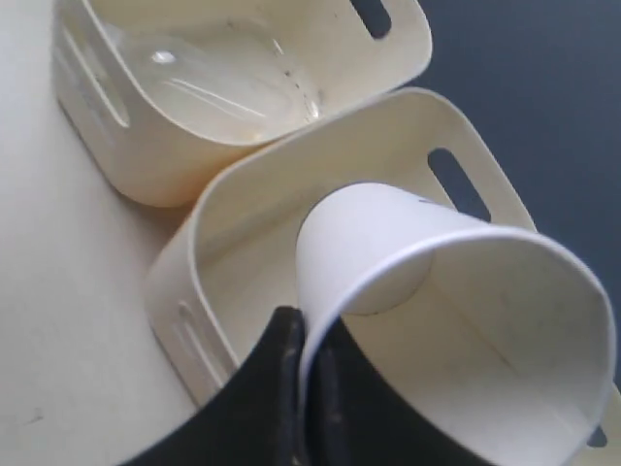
the point at (x=375, y=301) distance to camera: 186 millimeters
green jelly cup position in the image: not in frame
the point at (x=283, y=388) / the point at (x=85, y=324) distance: 276 millimeters
